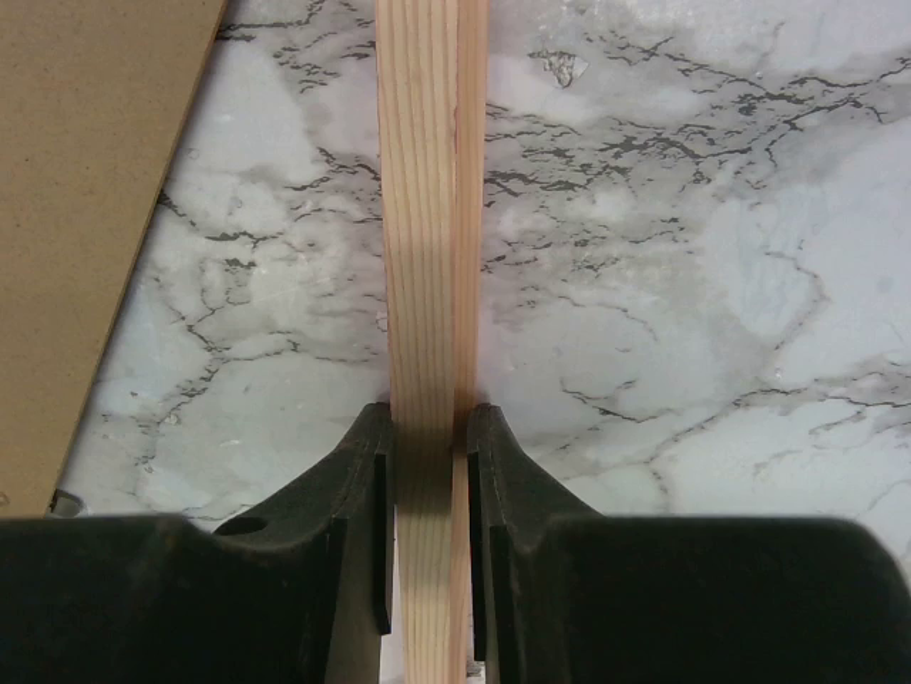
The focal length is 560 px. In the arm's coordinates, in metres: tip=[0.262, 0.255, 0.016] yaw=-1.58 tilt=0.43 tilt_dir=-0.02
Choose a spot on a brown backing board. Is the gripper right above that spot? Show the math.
Brown backing board: pixel (100, 74)
Spot straight below the gripper: (436, 419)
Error right in the image ≈ -0.064 m
Error up in the image ≈ 0.084 m
Image right, in the arm's axes = (cos(yaw), sin(yaw)) = (cos(-1.58), sin(-1.58)) = (-0.009, -1.000)
Image up, in the arm's axes = (-sin(yaw), cos(yaw)) = (1.000, -0.009)
Move = error right · image right + error up · image up = -0.064 · (-0.009, -1.000) + 0.084 · (1.000, -0.009) = (0.085, 0.063) m
Goal = tip + move = (0.262, 0.255) + (0.085, 0.063) = (0.347, 0.318) m
Distance to move = √(0.085² + 0.063²) = 0.106 m
Lined up (within 0.02 m)? 0.106 ≥ 0.02, so no
